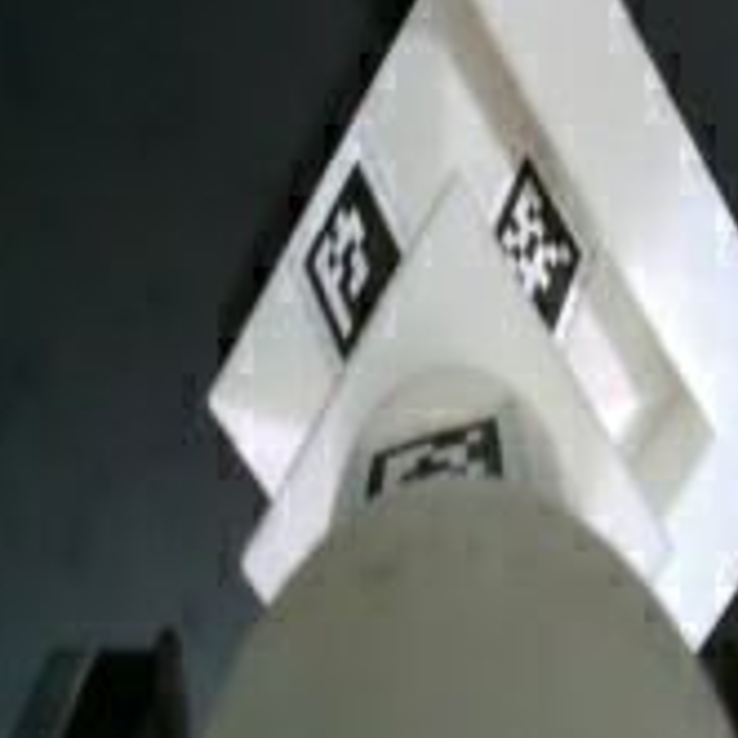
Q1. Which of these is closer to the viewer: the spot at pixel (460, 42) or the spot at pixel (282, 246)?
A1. spot at pixel (460, 42)

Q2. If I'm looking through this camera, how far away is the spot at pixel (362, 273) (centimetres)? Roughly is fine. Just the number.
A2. 16

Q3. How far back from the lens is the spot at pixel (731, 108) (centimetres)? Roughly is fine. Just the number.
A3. 17

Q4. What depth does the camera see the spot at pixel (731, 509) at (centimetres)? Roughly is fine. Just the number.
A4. 16

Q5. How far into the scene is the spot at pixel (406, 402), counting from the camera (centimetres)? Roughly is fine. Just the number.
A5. 12

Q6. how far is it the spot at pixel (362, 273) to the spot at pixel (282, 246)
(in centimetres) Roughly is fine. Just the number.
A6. 3

